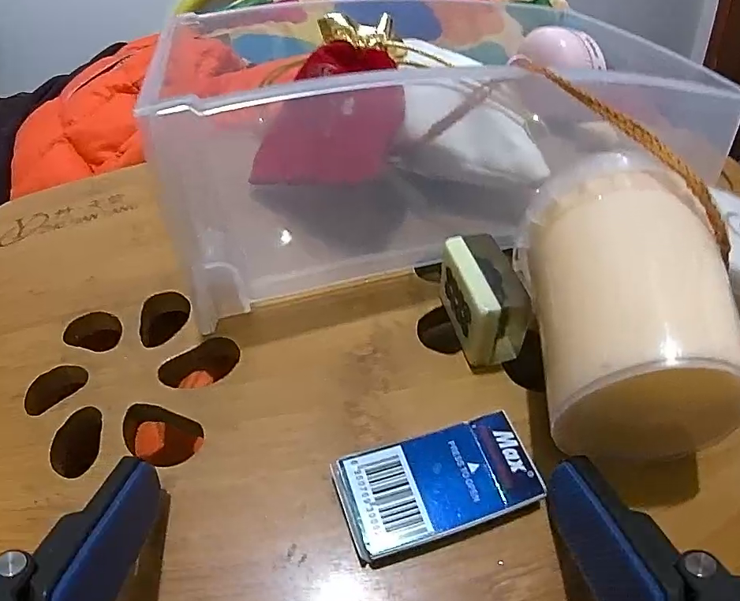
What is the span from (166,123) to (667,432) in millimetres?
141

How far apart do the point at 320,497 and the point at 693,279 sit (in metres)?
0.103

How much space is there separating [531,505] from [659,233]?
0.243 ft

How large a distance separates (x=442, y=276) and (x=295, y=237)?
0.164ft

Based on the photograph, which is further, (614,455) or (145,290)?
(145,290)

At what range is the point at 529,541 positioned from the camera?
0.104 m

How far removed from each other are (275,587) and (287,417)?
0.048 m

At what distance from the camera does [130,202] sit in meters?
0.214

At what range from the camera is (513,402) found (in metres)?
0.134

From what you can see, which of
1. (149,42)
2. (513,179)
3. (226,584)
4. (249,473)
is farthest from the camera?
(149,42)

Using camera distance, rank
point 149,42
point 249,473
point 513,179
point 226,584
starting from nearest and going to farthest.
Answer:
point 226,584, point 249,473, point 513,179, point 149,42

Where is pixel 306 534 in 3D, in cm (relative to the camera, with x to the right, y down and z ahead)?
(-1.5, 5.7, 10.7)

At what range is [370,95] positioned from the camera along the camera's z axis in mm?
118

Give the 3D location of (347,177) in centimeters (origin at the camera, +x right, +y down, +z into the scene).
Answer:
(-0.6, -3.5, 13.5)

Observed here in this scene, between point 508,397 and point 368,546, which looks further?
point 508,397

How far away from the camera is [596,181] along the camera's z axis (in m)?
0.114

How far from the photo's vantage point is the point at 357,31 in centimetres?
19.0

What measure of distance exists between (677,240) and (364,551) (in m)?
0.102

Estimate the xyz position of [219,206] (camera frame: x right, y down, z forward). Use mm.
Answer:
(-41, -26, 126)

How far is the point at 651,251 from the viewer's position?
97mm

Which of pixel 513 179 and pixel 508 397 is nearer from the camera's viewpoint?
pixel 508 397

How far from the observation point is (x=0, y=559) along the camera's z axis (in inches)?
2.26

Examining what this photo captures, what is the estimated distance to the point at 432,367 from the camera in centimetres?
14.4
